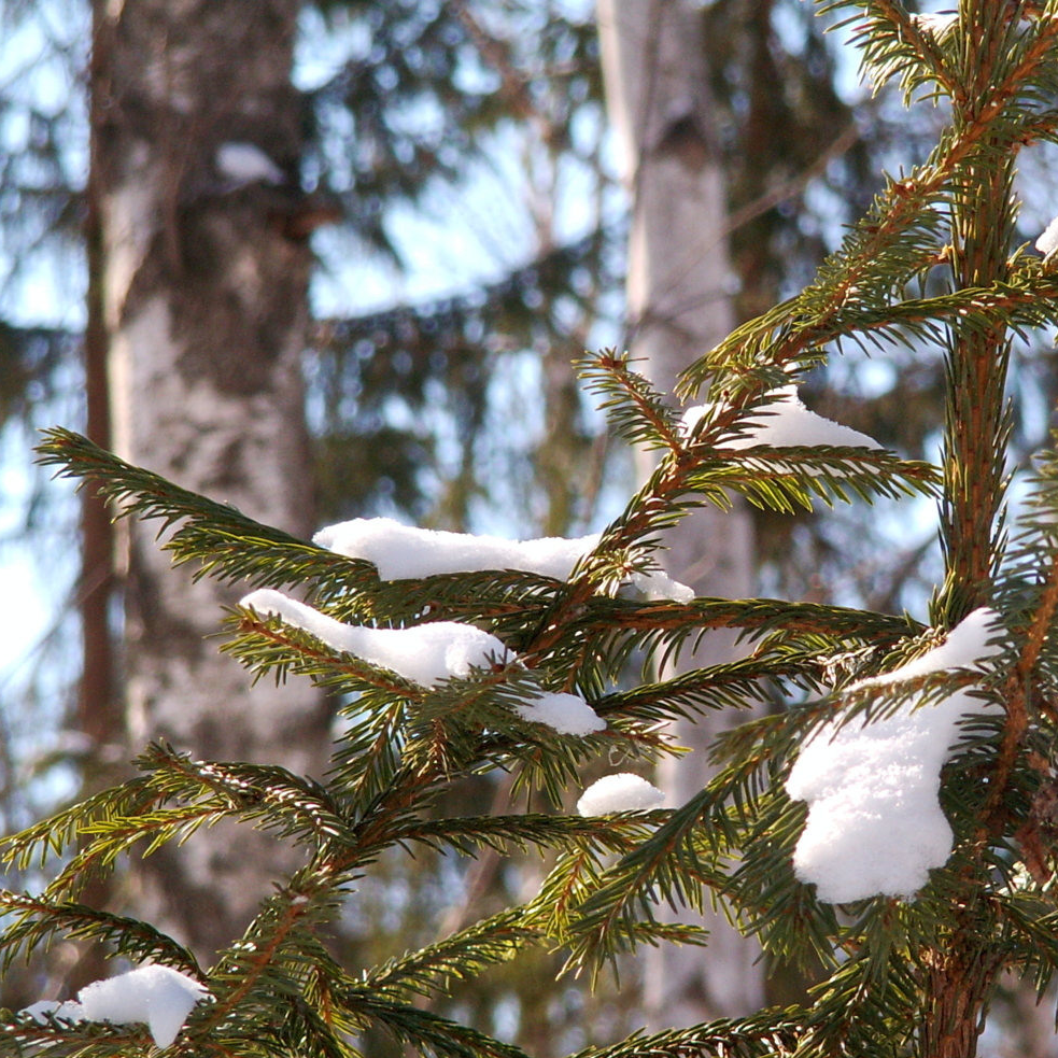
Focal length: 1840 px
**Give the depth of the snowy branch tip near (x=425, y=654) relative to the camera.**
63.6 centimetres

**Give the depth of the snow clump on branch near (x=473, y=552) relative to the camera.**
69.8 centimetres

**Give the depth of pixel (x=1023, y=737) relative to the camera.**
60.3 centimetres

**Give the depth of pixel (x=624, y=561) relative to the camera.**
67.7 centimetres

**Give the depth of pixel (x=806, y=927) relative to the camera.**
56.9 centimetres

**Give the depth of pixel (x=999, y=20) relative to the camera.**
66.8 centimetres

